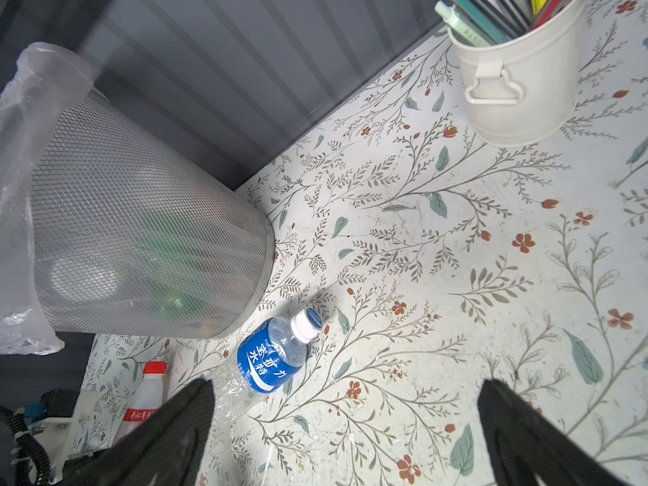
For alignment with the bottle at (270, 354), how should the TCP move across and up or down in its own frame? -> 7.6 cm to the left and 13.9 cm down
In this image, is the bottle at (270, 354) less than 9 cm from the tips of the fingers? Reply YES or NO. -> NO
